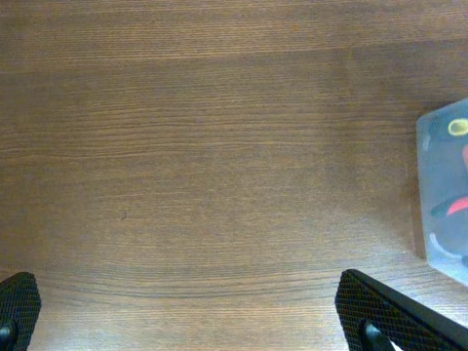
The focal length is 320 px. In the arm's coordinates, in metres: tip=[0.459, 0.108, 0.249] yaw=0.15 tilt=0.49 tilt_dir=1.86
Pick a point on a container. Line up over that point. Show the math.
Container: pixel (446, 214)
Going straight down, the gripper lands at: (206, 212)
Error right in the picture ≈ 0.240 m
Error up in the picture ≈ 0.003 m
Picture right, in the arm's axes = (cos(yaw), sin(yaw)) = (cos(0.15), sin(0.15)) = (0.989, 0.149)
Picture up, in the arm's axes = (-sin(yaw), cos(yaw)) = (-0.149, 0.989)
Move = error right × picture right + error up × picture up = 0.240 × (0.989, 0.149) + 0.003 × (-0.149, 0.989) = (0.237, 0.039) m
Goal = tip + move = (0.459, 0.108) + (0.237, 0.039) = (0.696, 0.147) m
Length of the move = √(0.237² + 0.039²) = 0.240 m
Lined up already (within 0.02 m)? 0.240 ≥ 0.02, so no
